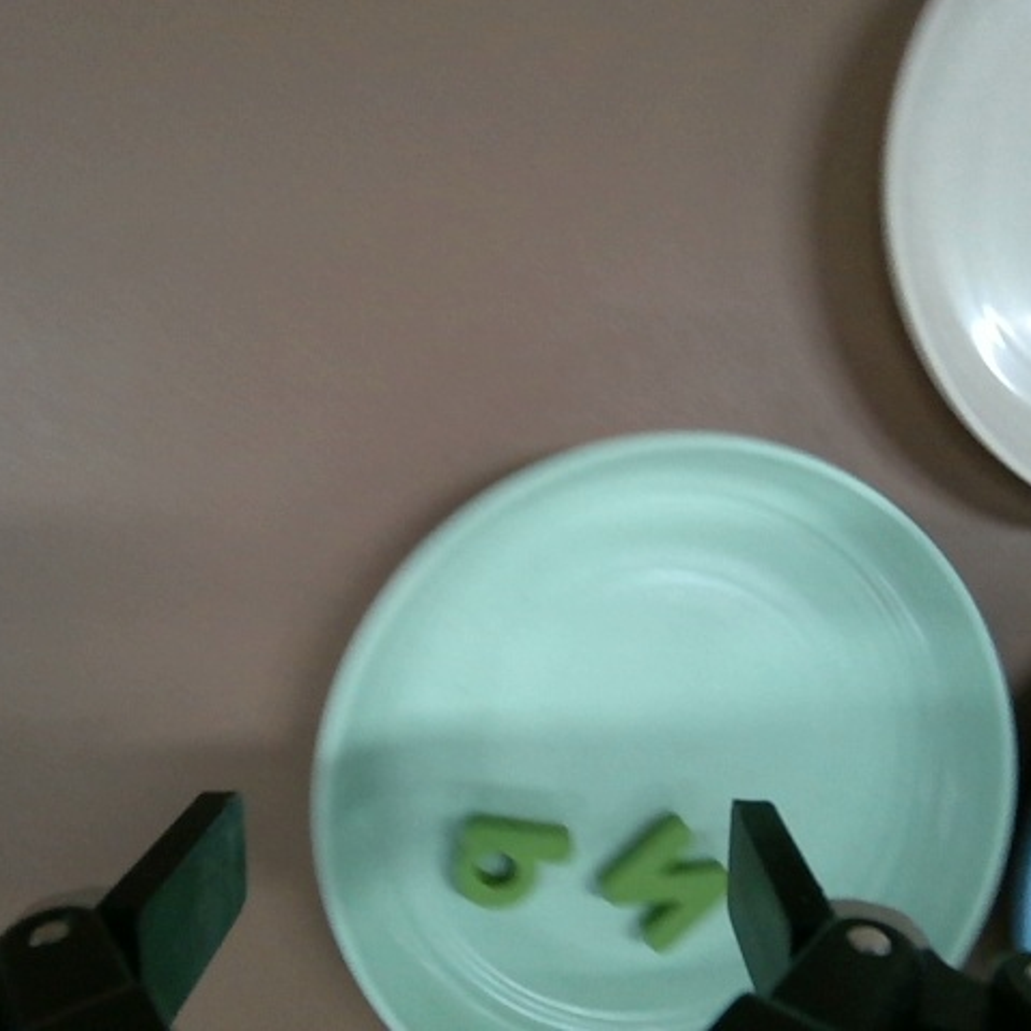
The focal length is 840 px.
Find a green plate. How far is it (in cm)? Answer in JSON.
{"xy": [666, 623], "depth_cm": 24.5}
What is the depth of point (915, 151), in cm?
23.9
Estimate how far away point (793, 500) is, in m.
0.236
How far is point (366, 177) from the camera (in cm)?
22.9
